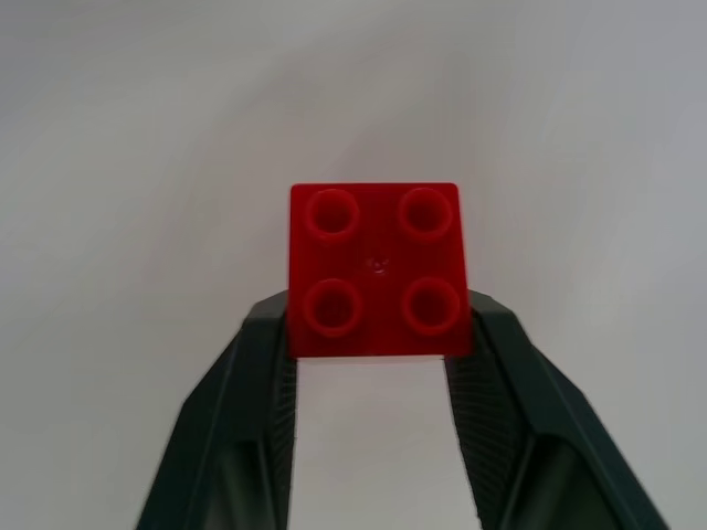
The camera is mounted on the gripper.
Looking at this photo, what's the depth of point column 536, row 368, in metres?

Point column 536, row 368 sits about 0.064 metres away.

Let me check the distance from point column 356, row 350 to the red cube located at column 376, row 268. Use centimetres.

1.5 centimetres

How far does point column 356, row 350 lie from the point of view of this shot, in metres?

It's 0.074 metres away.

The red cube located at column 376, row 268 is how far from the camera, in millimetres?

Depth: 77 millimetres.

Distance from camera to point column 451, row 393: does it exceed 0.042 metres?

yes

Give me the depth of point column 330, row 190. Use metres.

0.078 metres or so.

